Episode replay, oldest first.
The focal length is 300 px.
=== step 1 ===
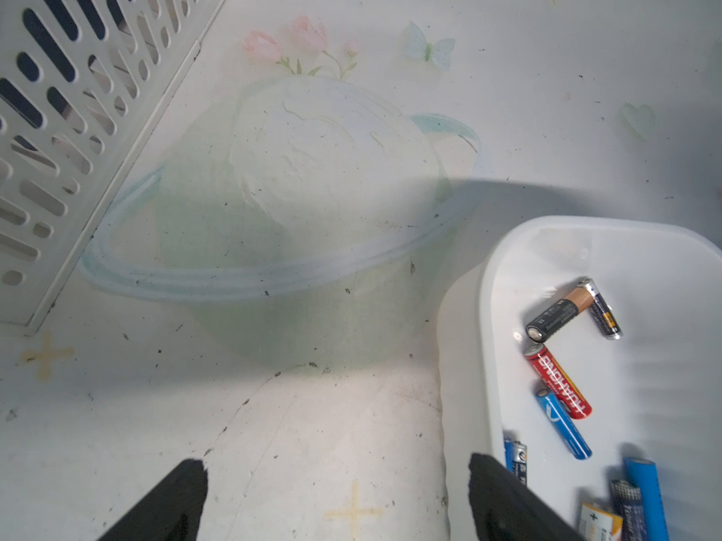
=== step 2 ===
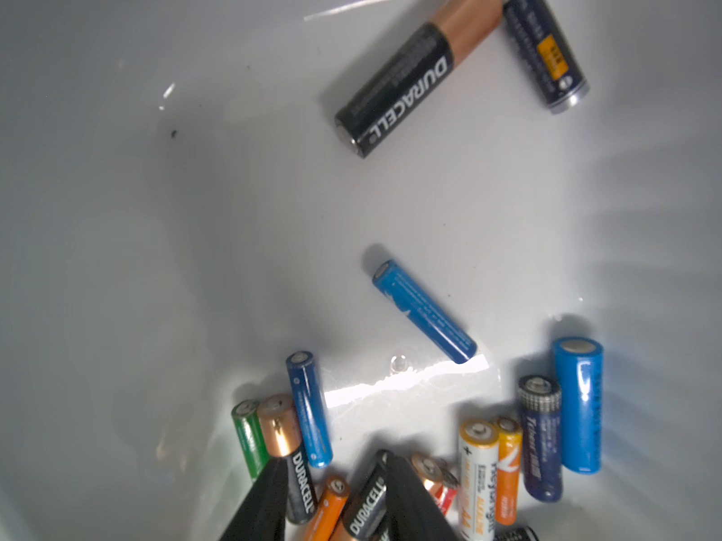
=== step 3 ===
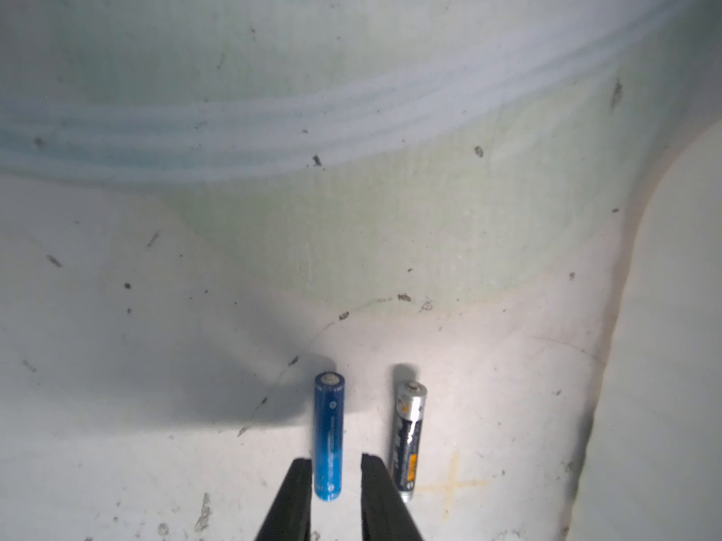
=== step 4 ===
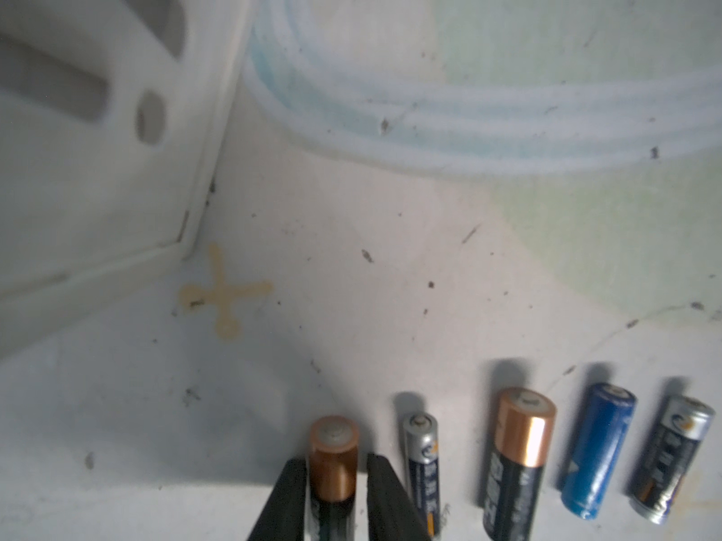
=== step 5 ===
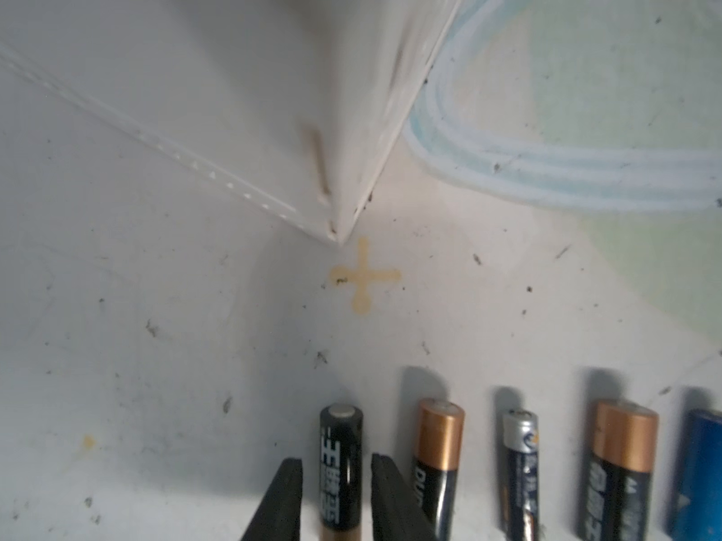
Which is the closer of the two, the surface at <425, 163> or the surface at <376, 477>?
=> the surface at <376, 477>
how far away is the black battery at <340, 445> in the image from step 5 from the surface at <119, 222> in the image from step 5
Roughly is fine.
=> roughly 0.10 meters
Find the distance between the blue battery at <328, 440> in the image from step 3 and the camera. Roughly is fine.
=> roughly 0.10 meters
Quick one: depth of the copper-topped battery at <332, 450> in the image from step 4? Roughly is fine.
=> roughly 0.08 meters
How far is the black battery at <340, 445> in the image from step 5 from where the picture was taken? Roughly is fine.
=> roughly 0.09 meters
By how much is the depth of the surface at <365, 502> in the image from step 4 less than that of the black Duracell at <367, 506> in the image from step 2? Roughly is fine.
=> 0.02 meters
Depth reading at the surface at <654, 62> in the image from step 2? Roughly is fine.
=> roughly 0.10 meters
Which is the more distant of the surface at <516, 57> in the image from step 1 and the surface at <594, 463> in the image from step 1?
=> the surface at <516, 57> in the image from step 1
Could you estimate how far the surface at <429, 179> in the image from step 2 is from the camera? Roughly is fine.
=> roughly 0.10 meters
